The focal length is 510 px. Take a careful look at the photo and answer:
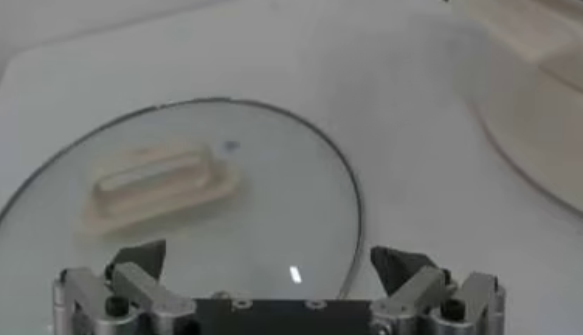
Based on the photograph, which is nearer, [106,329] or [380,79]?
[106,329]

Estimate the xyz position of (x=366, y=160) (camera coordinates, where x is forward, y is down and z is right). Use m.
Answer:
(0.402, -0.006, 0.057)

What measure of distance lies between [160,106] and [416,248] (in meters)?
0.260

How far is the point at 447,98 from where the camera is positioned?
44.5 cm

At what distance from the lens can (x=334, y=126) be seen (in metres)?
0.434

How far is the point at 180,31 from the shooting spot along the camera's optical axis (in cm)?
58.4

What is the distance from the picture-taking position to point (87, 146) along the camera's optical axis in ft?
1.433

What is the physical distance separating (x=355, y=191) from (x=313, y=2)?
12.20 inches

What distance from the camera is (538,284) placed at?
0.315m

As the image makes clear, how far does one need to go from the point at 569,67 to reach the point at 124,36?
18.97 inches

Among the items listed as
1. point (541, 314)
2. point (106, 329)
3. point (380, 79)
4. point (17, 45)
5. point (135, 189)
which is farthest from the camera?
point (17, 45)

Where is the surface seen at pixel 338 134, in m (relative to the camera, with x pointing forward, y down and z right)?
(0.427, -0.028, 0.038)

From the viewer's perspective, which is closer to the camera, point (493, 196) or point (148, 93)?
point (493, 196)

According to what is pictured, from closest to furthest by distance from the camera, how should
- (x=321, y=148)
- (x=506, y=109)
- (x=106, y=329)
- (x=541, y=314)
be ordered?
1. (x=106, y=329)
2. (x=541, y=314)
3. (x=506, y=109)
4. (x=321, y=148)

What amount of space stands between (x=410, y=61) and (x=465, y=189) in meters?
0.165

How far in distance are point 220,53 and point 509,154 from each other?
302 millimetres

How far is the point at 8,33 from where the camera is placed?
581 millimetres

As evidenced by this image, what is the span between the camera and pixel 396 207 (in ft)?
1.204

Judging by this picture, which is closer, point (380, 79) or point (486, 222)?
point (486, 222)

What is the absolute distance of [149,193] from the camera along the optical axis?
33.8 cm

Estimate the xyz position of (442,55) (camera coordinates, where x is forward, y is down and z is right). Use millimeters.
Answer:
(492, -107, 142)

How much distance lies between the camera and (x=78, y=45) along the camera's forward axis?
0.589 meters

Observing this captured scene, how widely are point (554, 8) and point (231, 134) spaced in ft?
0.818
